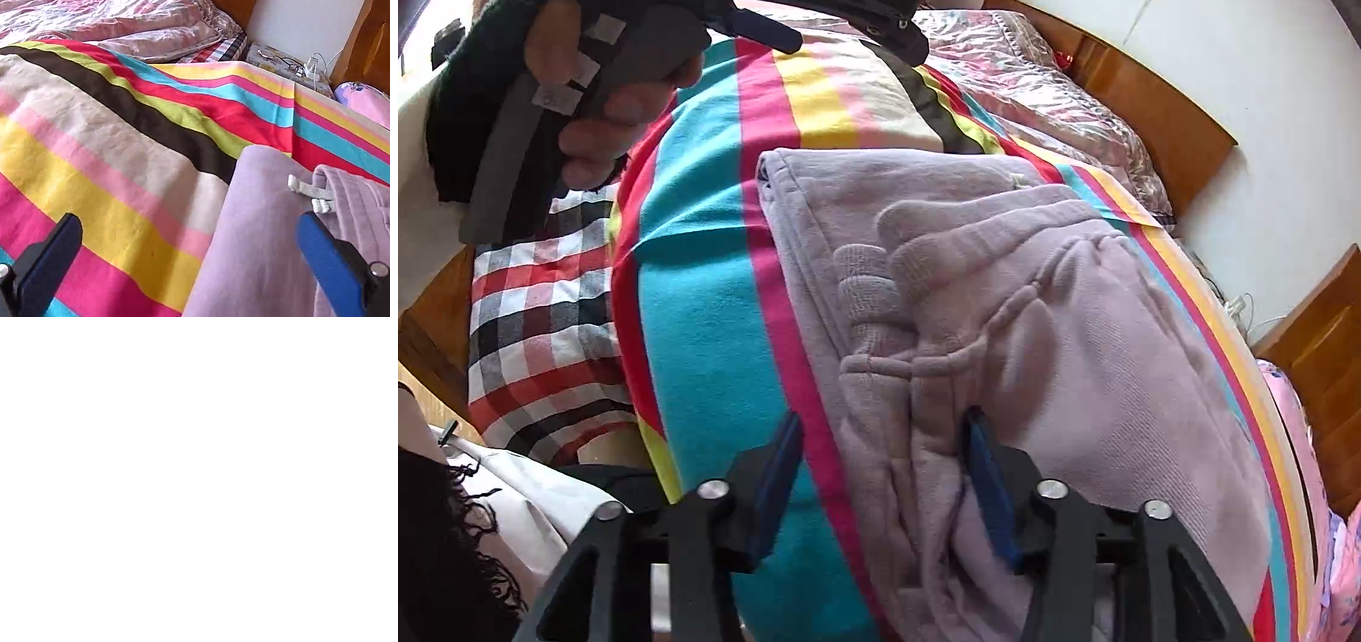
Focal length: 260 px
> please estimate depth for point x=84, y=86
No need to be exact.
269 millimetres.
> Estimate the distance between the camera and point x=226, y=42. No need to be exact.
1184 millimetres.
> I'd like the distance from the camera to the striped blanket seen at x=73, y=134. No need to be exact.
220 millimetres.
